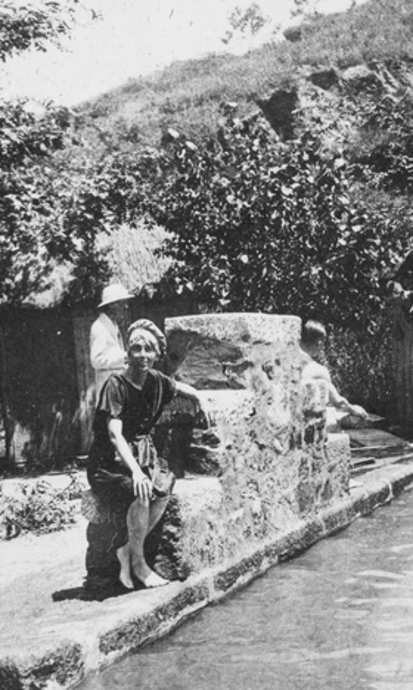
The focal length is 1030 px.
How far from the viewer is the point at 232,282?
11199 millimetres

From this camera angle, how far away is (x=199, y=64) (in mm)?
42972

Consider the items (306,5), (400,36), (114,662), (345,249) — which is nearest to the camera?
(114,662)

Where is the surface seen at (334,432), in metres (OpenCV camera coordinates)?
(1.09, 0.75, 8.77)

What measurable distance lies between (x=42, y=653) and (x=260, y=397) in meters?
3.05

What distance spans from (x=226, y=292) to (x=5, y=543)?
169 inches

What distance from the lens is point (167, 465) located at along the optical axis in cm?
585

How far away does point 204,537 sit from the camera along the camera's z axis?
5941 millimetres

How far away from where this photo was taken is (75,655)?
440 cm

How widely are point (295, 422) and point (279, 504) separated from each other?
0.68 m

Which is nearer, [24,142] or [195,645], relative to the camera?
[195,645]

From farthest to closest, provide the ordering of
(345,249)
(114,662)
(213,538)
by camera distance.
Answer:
(345,249)
(213,538)
(114,662)

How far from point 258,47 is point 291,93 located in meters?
13.9

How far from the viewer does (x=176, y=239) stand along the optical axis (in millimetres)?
11845

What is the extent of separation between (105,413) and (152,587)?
3.20ft

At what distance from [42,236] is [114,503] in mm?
6358

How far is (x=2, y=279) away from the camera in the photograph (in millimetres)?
12369

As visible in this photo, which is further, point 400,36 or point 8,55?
point 400,36

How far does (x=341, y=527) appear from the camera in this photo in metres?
7.81

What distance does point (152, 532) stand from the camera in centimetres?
571

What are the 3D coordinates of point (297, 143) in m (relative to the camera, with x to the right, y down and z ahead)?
(0.99, -2.21, 11.26)

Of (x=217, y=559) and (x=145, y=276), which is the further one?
(x=145, y=276)

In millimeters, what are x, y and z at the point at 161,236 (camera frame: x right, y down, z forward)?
(-589, -1421, 13480)
